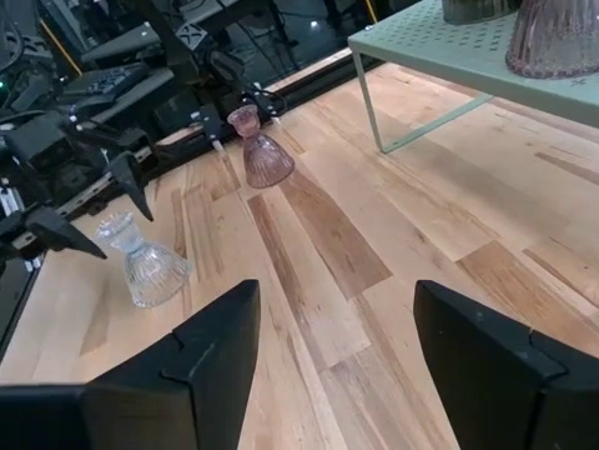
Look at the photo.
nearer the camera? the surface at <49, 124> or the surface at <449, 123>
That's the surface at <49, 124>.
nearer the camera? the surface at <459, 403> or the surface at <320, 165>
That's the surface at <459, 403>.
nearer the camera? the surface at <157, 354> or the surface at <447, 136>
That's the surface at <157, 354>.
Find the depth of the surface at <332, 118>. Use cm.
62.1 centimetres or so.
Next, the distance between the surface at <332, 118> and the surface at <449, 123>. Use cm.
The distance is about 19.5 centimetres.
